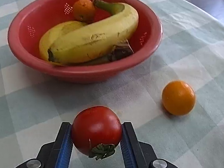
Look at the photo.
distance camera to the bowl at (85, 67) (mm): 172
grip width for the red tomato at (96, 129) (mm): 30
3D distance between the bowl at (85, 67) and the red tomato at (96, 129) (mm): 80
